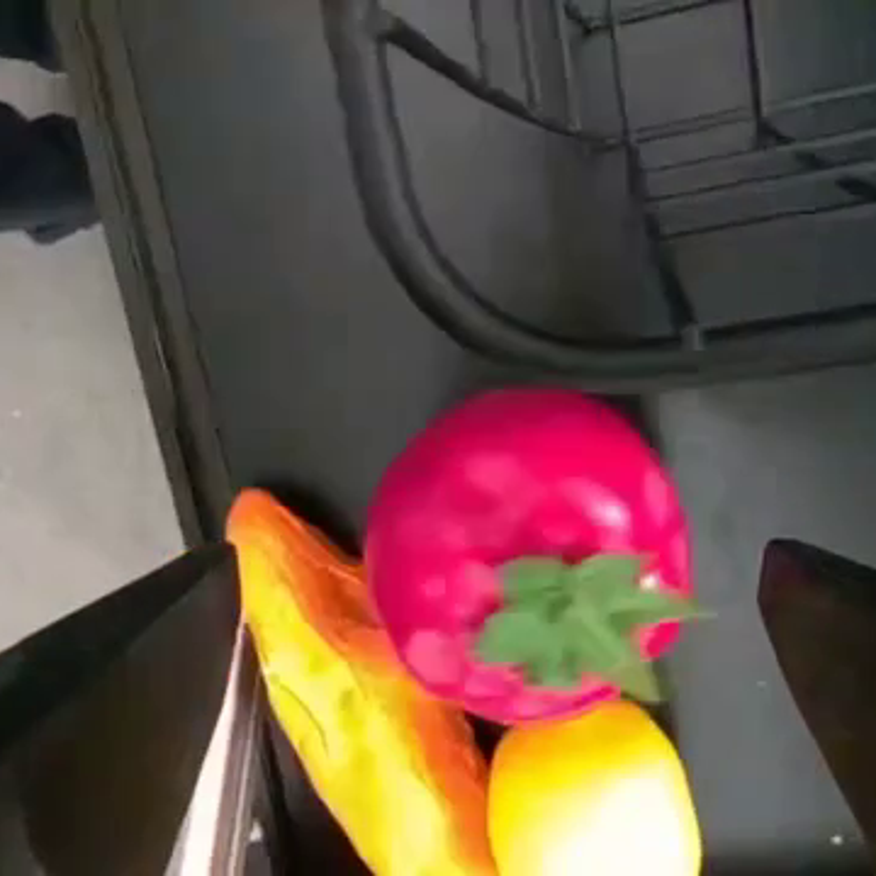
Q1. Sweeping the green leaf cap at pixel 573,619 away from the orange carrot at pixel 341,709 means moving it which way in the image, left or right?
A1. right

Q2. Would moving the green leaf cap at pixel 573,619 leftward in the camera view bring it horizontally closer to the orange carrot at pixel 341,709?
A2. yes

